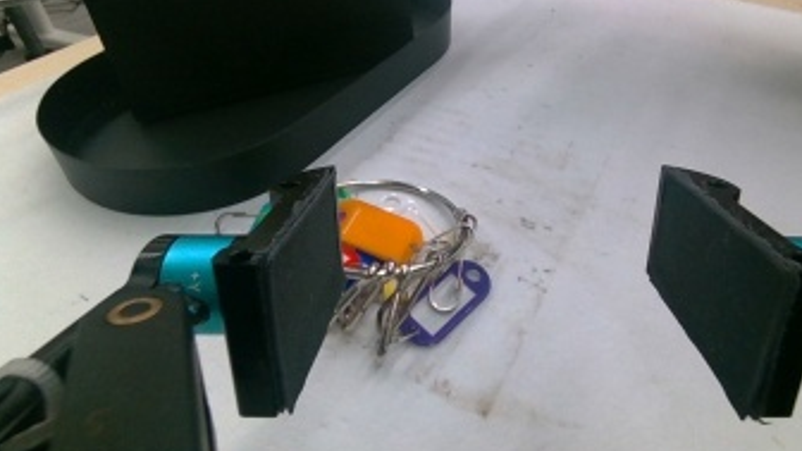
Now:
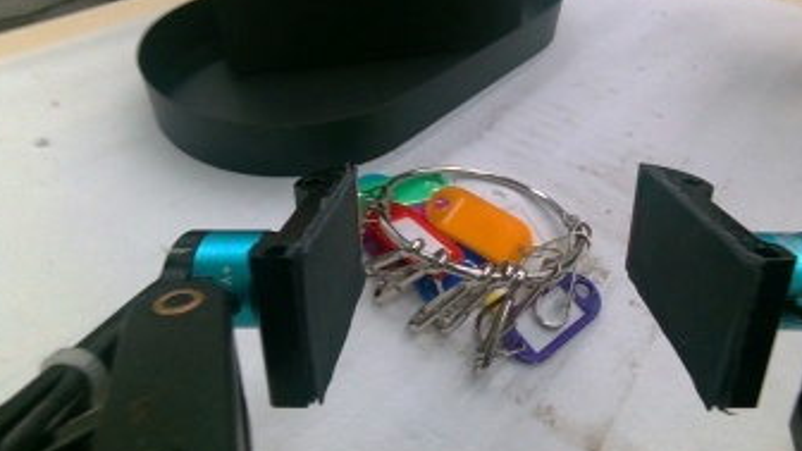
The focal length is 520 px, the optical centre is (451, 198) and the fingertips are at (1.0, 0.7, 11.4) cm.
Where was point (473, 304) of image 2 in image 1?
[367, 300]
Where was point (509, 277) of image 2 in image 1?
[392, 272]
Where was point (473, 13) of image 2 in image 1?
[365, 33]
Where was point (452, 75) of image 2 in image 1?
[349, 94]
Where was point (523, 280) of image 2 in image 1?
[407, 273]
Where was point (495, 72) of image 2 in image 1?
[392, 87]
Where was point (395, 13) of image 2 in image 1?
[291, 44]
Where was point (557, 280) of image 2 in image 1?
[443, 268]
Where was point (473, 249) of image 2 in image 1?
[370, 252]
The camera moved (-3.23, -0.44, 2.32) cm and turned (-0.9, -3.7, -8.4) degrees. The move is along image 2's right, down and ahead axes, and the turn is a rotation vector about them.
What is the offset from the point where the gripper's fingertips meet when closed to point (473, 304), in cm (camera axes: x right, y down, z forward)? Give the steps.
Same point in image 1: (367, 300)
Lens distortion: small
Without the rotation = (367, 300) rotated by (0.9, 3.7, 8.4) degrees = (388, 280)
Shift in x = 388 - 473 = -85 px
Pixels from centre = 388 - 451 = -63 px
Depth = (focal length * move right - pixels from centre * move ahead) / shift = (520 * (-3.23) - (-63) * 2.32) / (-85) = (-1679.6 - (-146.16)) / (-85) = -1533.44 / (-85) = 18.0 cm
Right of the camera = (x - centre x) * depth / focal length = (473 - 451) * 18.0 / 520 = 0.8 cm
Down from the camera = (y - centre y) * depth / focal length = (304 - 198) * 18.0 / 520 = 3.7 cm
From the fingertips = (right, down, depth) - fingertips = (0.8, 3.7, 18.0) - (1.0, 0.7, 11.4) = (-0.2, 3.0, 6.6) cm
Between the fingers? no
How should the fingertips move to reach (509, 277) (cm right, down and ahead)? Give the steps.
Same point in image 1: (392, 272)
Lens distortion: small
Without the rotation = (392, 272) rotated by (0.9, 3.7, 8.4) degrees = (416, 256)
Shift in x = 416 - 509 = -93 px
Pixels from centre = 416 - 451 = -35 px
Depth = (focal length * move right - pixels from centre * move ahead) / shift = (520 * (-3.23) - (-35) * 2.32) / (-93) = (-1679.6 - (-81.2)) / (-93) = -1598.4 / (-93) = 17.2 cm
Right of the camera = (x - centre x) * depth / focal length = (509 - 451) * 17.2 / 520 = 1.9 cm
Down from the camera = (y - centre y) * depth / focal length = (277 - 198) * 17.2 / 520 = 2.6 cm
From the fingertips = (right, down, depth) - fingertips = (1.9, 2.6, 17.2) - (1.0, 0.7, 11.4) = (0.9, 1.9, 5.8) cm
Between the fingers? no
